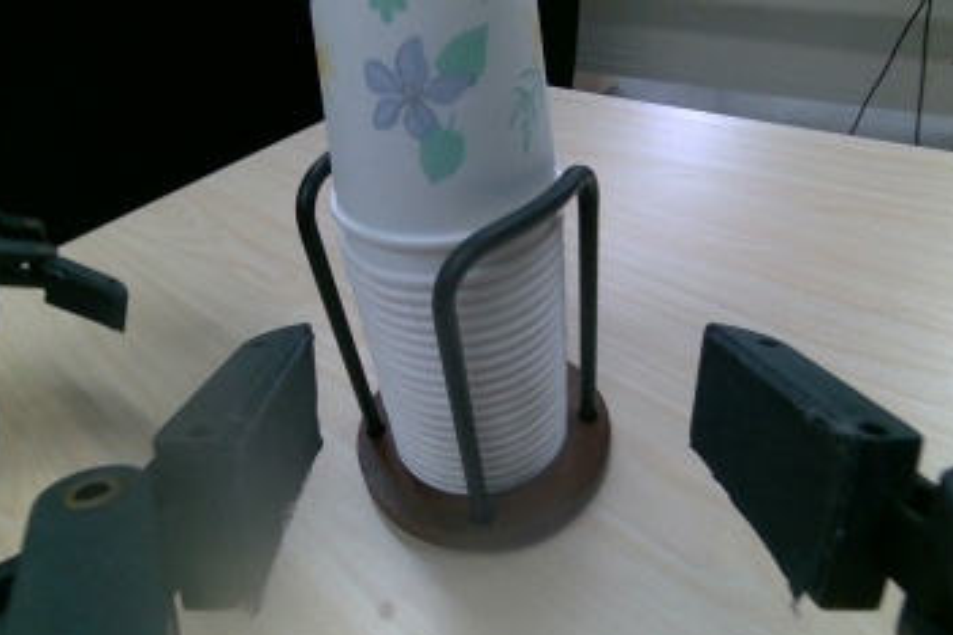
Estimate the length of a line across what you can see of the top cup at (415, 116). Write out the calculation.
Actual size ≈ 5.7 cm
Opposite edges: (327, 126), (543, 102)
Apparent size = √((543 − 327)² + (126 − 102)²) = 217 px
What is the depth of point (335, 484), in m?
0.250
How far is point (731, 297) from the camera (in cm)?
30.9
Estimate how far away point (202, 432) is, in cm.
6.8
